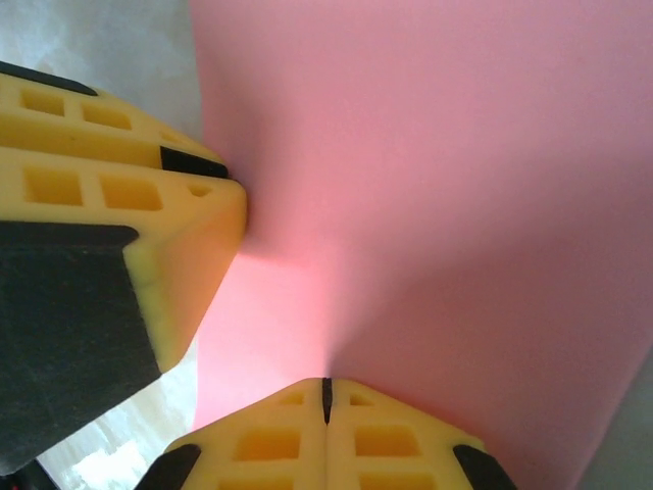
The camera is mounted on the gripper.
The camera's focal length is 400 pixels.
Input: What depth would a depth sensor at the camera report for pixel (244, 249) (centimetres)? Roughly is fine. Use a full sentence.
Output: The camera is separated from pixel (244, 249) by 10 cm.
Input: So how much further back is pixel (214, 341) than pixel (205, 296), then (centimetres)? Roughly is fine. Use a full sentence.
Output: Relative to the camera, pixel (214, 341) is deeper than pixel (205, 296) by 4 cm.
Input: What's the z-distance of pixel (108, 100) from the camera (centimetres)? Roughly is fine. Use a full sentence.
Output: The image puts pixel (108, 100) at a depth of 10 cm.
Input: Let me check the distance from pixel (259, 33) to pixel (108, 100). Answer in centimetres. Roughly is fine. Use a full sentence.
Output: A straight line from pixel (259, 33) to pixel (108, 100) would be 4 cm long.
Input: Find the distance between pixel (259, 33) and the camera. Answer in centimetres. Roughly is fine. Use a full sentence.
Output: Pixel (259, 33) lies at roughly 8 cm from the camera.
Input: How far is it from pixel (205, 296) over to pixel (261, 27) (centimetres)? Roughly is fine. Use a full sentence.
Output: Taking depth into account, pixel (205, 296) and pixel (261, 27) are 6 cm apart.
